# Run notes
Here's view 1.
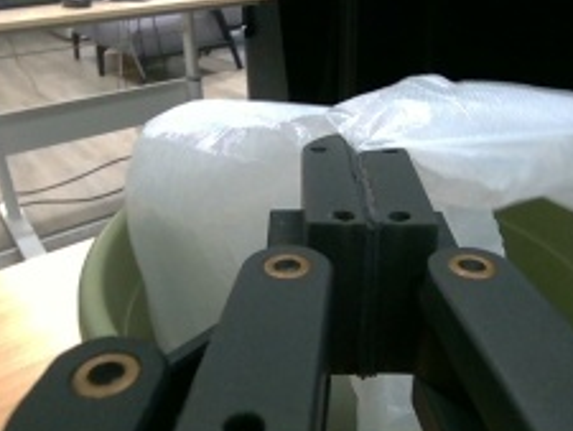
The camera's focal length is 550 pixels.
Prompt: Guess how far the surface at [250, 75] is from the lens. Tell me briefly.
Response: Depth: 2.29 meters.

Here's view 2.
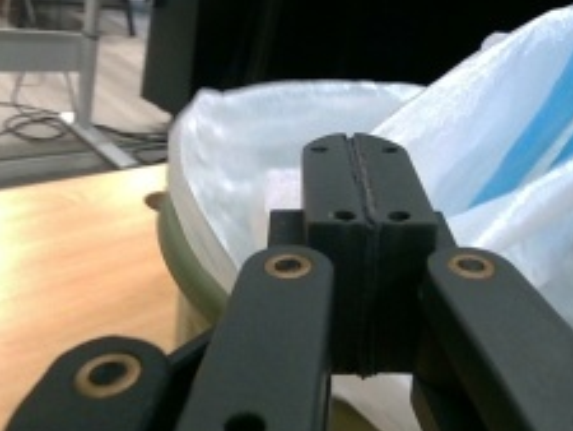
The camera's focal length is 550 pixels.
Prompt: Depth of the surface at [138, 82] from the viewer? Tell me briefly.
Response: I'd estimate 2.84 meters.

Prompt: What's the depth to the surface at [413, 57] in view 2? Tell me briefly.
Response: Looks like 1.47 meters.

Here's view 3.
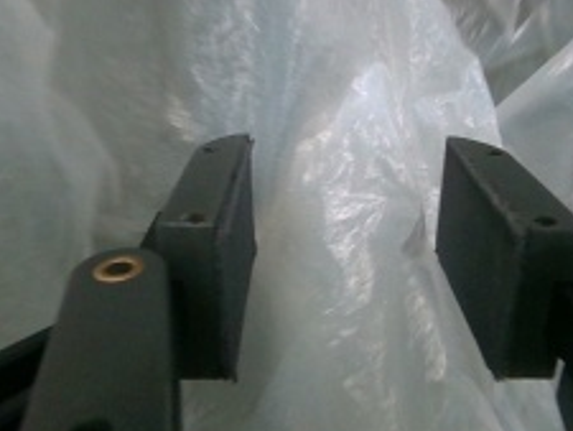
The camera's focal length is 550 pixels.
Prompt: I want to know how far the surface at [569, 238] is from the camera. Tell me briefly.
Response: Estimated at 0.08 meters.

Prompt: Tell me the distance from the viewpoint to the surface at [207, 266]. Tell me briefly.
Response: Roughly 0.08 meters from the viewpoint.

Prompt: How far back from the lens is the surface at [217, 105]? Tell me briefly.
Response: The surface at [217, 105] sits about 0.27 meters away.

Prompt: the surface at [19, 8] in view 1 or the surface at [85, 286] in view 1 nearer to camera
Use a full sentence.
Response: It looks like the surface at [85, 286] in view 1 is nearer.

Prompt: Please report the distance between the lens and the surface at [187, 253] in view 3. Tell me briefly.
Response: Roughly 0.08 meters from the viewpoint.

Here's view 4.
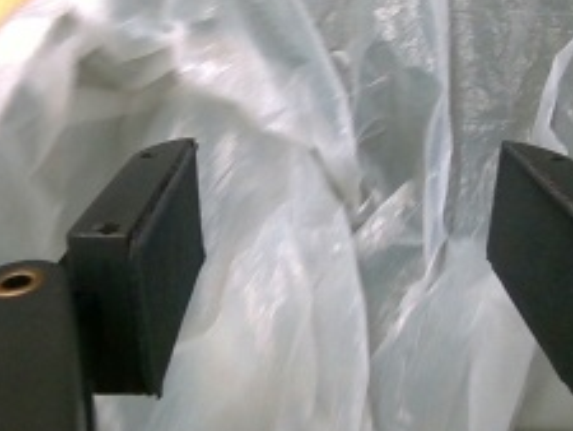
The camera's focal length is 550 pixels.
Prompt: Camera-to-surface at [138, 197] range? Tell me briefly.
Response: 0.09 meters, roughly.

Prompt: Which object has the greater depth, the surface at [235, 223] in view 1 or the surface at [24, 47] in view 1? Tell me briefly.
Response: The surface at [24, 47] in view 1 is further.

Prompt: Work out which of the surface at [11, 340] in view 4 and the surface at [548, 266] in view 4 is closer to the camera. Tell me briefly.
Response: Going with the surface at [11, 340] in view 4.

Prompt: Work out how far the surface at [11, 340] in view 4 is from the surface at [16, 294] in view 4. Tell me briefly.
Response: Somewhere around 0.01 meters.

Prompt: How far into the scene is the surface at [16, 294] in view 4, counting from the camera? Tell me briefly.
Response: 0.07 meters, roughly.

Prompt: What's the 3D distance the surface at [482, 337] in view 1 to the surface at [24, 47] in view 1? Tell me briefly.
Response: Looks like 5.10 meters.

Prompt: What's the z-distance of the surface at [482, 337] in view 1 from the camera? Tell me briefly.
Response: It's 0.06 meters away.

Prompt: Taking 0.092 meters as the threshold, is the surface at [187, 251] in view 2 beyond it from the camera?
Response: yes

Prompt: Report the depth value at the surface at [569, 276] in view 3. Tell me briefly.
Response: 0.08 meters from the camera.

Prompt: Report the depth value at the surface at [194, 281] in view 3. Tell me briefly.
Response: About 0.08 meters.

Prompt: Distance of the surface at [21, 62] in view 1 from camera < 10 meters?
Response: yes

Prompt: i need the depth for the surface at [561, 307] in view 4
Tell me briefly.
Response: Depth: 0.09 meters.

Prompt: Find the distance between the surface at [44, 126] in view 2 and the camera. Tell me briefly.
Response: That's 2.15 meters.

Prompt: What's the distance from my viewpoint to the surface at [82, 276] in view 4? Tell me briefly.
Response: 0.08 meters, roughly.

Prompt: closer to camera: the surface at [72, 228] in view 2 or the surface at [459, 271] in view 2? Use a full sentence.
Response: The surface at [459, 271] in view 2 is closer to the camera.

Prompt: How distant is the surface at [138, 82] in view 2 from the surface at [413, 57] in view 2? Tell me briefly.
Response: approx 1.78 meters

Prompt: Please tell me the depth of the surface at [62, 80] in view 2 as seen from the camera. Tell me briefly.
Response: Roughly 2.58 meters.

